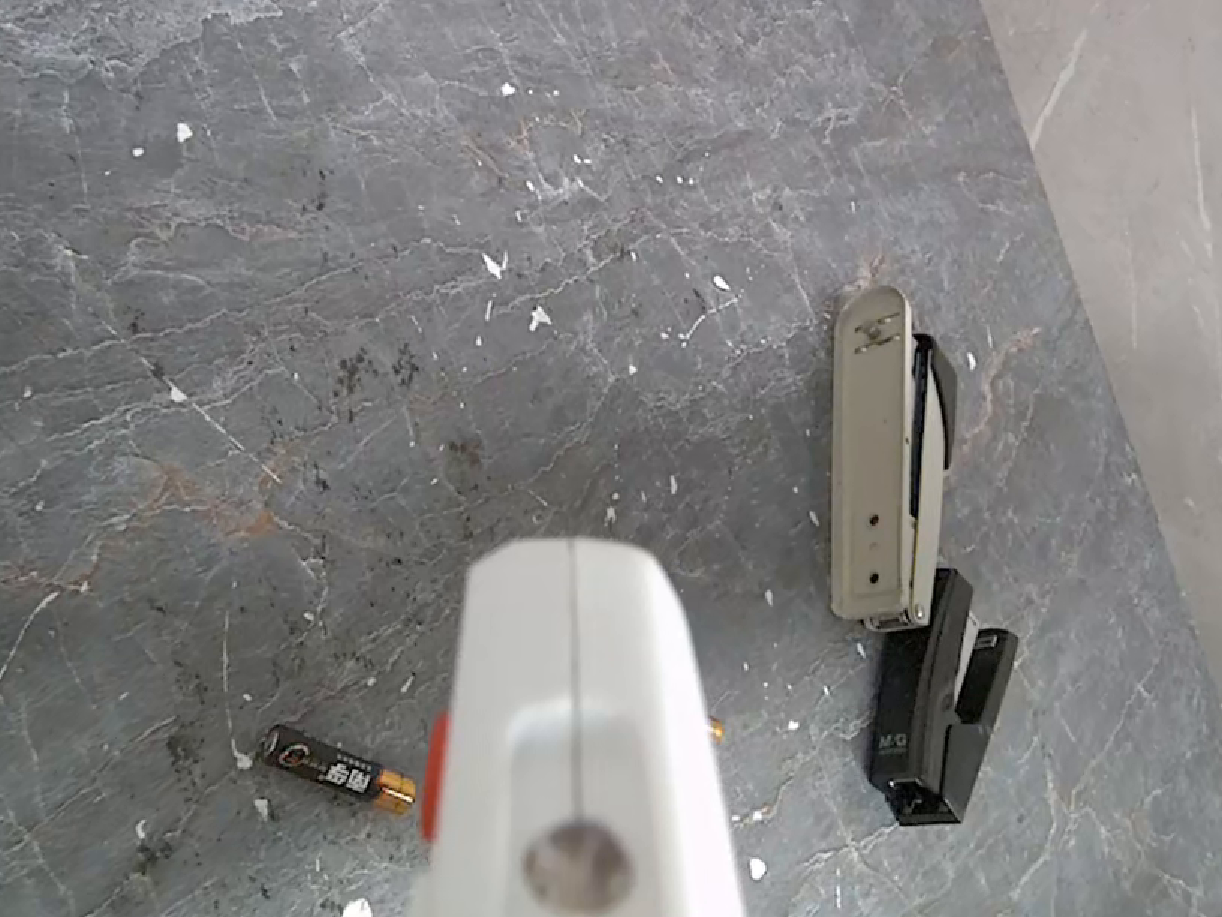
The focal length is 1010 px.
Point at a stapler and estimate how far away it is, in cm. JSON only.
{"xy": [944, 670], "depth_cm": 42.6}
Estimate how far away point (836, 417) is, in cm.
47.0
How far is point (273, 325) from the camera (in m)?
0.302
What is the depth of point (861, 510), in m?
0.445
